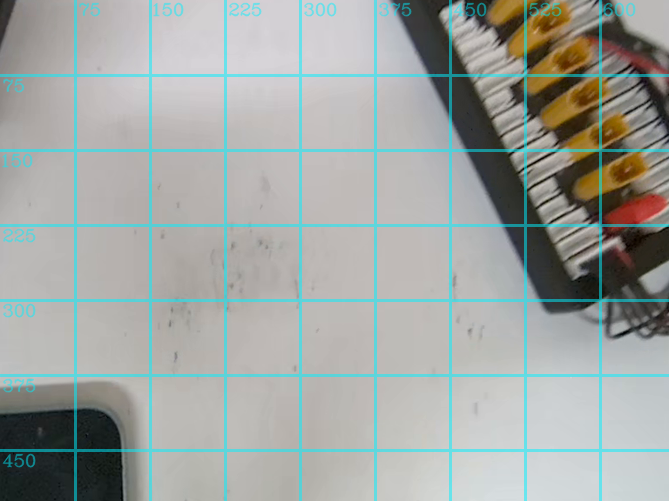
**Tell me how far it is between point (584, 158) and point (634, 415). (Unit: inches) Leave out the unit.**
3.8

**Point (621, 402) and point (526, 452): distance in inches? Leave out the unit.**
1.7

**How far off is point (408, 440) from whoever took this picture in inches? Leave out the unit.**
9.0

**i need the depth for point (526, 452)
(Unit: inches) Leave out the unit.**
9.5

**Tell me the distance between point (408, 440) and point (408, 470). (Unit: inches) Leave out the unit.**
0.4

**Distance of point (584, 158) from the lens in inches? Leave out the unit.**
9.8

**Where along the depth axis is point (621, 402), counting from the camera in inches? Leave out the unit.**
10.1

